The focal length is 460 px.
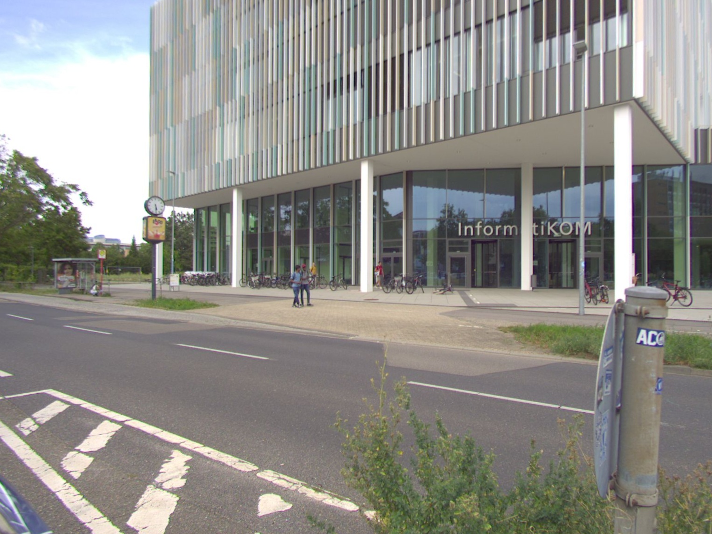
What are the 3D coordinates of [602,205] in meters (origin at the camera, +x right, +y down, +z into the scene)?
(15.90, -3.89, 29.36)

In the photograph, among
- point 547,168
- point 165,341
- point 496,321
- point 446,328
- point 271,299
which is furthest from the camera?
point 547,168

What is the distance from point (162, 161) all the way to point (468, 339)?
142 ft

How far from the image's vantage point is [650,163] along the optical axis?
93.5 feet

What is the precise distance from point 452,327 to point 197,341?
6745mm

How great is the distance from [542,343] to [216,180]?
34474 mm

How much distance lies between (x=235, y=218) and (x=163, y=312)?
18.7m

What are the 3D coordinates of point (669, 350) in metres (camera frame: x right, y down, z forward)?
(5.27, 1.36, 7.62)

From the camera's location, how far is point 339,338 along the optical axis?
11901 millimetres

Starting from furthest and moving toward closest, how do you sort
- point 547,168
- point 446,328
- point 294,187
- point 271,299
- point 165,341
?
point 294,187 → point 547,168 → point 271,299 → point 446,328 → point 165,341

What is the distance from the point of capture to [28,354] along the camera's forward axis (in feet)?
29.8

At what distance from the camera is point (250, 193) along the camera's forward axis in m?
40.4

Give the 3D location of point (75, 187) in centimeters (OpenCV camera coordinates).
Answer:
(-2938, -812, 4980)

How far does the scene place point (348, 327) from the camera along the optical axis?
44.3 ft

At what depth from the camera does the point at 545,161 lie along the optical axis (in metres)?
28.2

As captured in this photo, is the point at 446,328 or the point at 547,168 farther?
the point at 547,168

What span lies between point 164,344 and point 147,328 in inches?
152

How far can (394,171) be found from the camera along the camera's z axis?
103 ft

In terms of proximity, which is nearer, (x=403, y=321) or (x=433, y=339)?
(x=433, y=339)

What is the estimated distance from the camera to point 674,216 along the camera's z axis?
28683 mm

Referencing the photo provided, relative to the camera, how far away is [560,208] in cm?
2977

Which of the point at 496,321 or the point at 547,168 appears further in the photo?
the point at 547,168

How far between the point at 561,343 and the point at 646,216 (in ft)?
79.4
